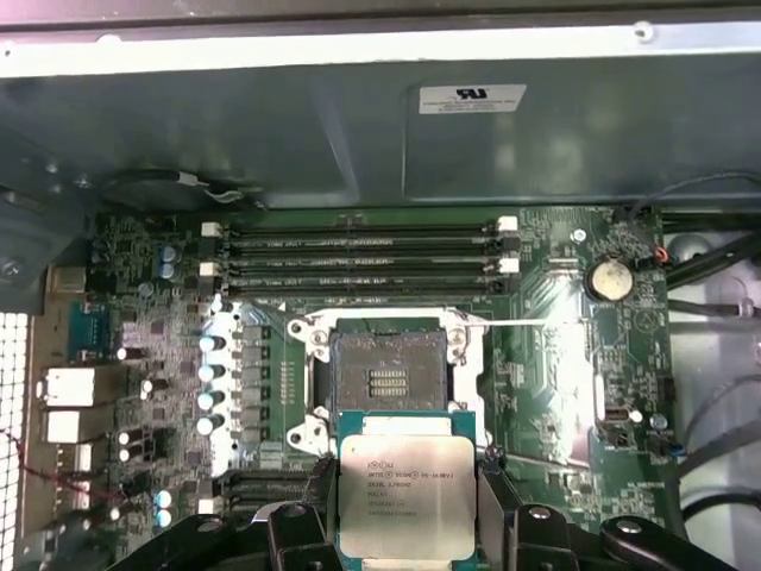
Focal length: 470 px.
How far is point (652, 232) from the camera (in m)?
0.243
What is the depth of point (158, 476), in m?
0.242
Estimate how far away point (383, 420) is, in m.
0.154
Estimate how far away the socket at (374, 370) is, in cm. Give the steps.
Actual size ≈ 5.9 cm
Edge pixels: (331, 370), (447, 370)
Size in the image = 447 - 331 = 116 px
Depth = focal length * actual size / size in the image = 470 * 5.9 / 116 = 23.9 cm
